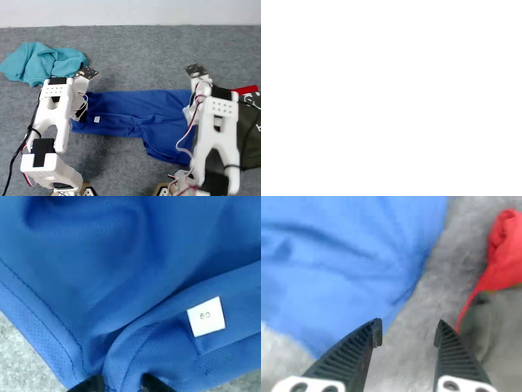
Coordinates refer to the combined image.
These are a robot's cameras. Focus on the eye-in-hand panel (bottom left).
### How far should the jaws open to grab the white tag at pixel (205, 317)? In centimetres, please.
About 1.5 centimetres

